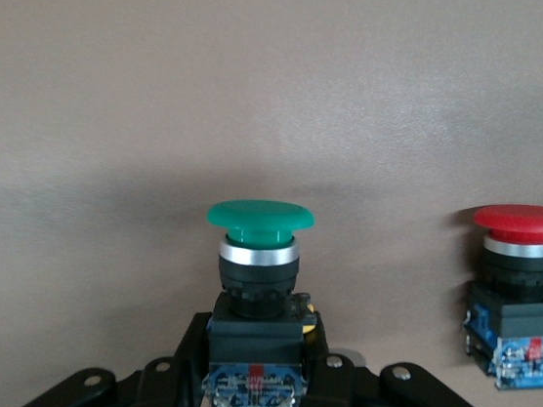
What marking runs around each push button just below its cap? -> A shiny silver band
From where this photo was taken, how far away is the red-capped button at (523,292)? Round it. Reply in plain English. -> That's 16cm.
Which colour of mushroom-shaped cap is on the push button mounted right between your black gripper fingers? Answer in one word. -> Green
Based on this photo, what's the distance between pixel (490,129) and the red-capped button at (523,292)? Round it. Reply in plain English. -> I'd say 8cm.
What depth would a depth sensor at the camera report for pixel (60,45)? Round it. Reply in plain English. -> Looks like 17cm.
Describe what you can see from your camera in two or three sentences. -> Two mushroom-shaped push buttons, one green and one red, stand out against a plain greyish-beige surface. The green one is at the bottom centre, by the black parts of the gripper, and the red one is partly cut off at the right edge. Both have a silver ring under the cap, a black body and a clear, bluish section at the base.
